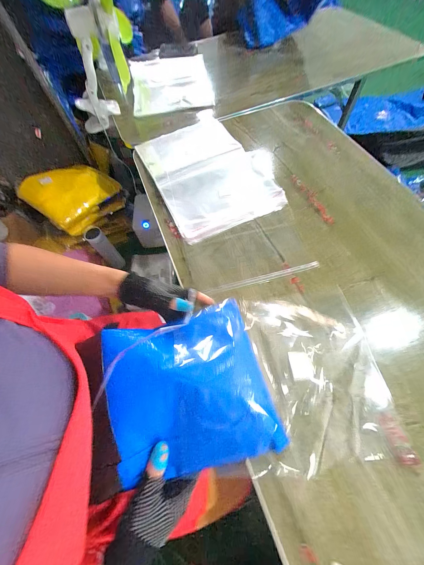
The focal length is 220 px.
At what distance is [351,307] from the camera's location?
1.326ft

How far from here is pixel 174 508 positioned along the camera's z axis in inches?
9.75

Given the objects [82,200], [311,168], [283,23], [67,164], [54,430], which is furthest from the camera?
[283,23]

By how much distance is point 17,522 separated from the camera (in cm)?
15.3

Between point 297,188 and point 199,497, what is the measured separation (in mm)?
663

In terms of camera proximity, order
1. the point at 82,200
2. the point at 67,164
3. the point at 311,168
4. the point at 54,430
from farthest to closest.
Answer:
the point at 67,164 → the point at 82,200 → the point at 311,168 → the point at 54,430

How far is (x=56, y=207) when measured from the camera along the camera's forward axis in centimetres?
76.3

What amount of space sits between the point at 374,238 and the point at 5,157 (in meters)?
1.157

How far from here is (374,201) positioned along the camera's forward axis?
1.719ft

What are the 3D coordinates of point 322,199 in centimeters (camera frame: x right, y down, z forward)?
(26.8, -20.0, 52.2)

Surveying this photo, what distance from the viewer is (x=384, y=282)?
0.425 metres

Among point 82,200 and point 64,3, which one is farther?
point 82,200

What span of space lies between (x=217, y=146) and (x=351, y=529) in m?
0.796

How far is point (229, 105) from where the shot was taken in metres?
0.730

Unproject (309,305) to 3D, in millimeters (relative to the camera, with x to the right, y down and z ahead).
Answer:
(186, 45, 411)

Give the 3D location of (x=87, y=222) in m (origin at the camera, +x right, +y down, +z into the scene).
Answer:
(-0.482, -0.230, 0.832)

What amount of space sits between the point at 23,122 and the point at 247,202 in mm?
820

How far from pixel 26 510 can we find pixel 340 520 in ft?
1.174

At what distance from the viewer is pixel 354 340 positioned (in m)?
0.376

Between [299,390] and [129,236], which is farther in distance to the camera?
[129,236]

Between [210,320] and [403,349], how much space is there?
0.334m

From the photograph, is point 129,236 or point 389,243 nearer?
point 389,243

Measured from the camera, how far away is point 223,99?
731mm
